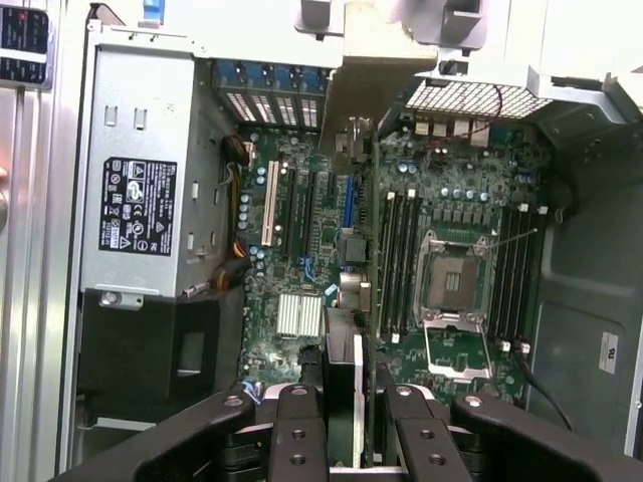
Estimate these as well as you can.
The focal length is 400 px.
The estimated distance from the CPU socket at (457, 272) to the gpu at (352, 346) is 31.6 centimeters.
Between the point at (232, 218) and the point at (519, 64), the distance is 27.9 centimeters.
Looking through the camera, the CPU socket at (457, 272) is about 41.3 centimeters away.
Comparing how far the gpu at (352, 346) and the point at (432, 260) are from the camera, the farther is the point at (432, 260).
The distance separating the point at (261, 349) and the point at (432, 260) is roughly 20.2 centimeters.
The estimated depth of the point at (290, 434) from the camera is 8.5 centimeters.
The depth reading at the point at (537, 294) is 41.5 centimeters.
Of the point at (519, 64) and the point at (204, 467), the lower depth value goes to the point at (204, 467).
